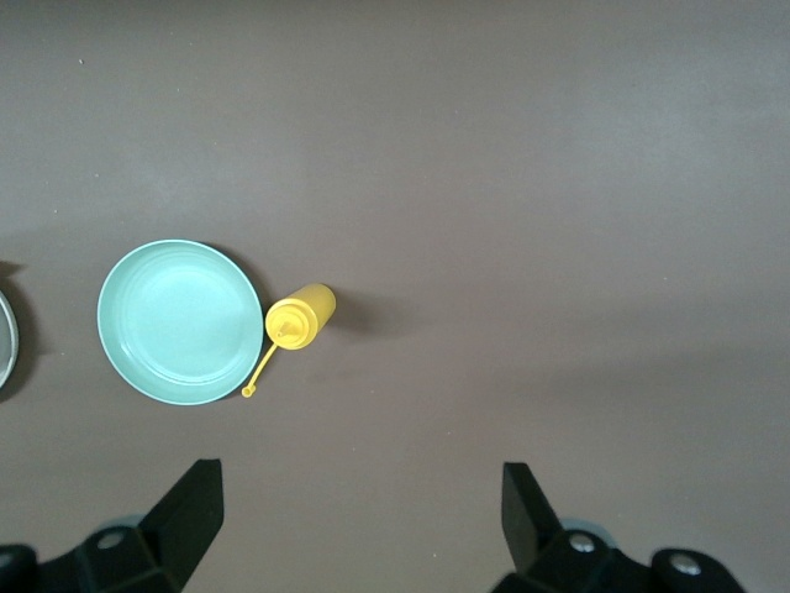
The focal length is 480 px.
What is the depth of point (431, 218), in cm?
54.9
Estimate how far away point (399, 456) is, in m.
0.598
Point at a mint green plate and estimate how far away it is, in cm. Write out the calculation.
Pixel: (179, 315)
Endpoints: (180, 240), (180, 404)
Apparent size = 404 - 240 = 164 px
Physical size ≈ 19.7 cm
Distance from the camera = focal length · physical size / apparent size = 480 · 19.7 / 164 = 57.7 cm
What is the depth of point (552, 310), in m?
0.562
